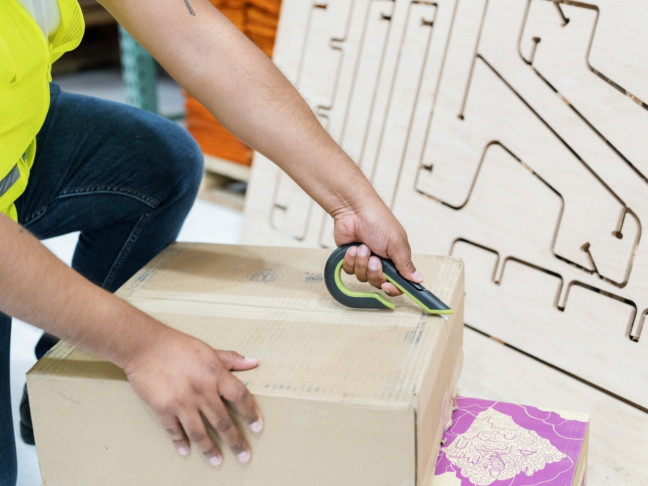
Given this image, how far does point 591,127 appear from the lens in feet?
3.47

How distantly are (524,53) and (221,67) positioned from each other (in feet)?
1.92

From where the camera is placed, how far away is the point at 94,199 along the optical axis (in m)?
0.96

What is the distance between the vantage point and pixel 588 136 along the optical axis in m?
1.06

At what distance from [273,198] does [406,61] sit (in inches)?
18.5

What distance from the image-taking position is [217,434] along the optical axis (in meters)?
0.64

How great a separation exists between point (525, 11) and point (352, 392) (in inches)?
32.6

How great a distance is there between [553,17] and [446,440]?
0.74 metres

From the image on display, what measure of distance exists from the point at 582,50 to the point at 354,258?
596mm

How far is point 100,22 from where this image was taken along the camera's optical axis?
11.3ft

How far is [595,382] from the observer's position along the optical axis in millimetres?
1059

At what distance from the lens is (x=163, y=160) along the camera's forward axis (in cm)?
101

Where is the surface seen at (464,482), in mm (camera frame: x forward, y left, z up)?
(760, -166, -285)

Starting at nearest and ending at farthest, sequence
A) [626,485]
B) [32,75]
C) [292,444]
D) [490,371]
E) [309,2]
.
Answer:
[292,444]
[32,75]
[626,485]
[490,371]
[309,2]

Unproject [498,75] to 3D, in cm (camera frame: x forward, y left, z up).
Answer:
(116, -32, 31)

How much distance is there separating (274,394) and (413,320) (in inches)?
8.2

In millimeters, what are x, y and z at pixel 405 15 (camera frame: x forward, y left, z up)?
(1320, -168, 470)

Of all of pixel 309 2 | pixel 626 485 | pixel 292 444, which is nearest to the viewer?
pixel 292 444

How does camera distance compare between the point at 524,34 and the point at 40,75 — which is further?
the point at 524,34

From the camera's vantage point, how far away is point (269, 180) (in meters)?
1.58

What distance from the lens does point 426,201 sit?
1278 millimetres

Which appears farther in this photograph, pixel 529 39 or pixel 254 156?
pixel 254 156
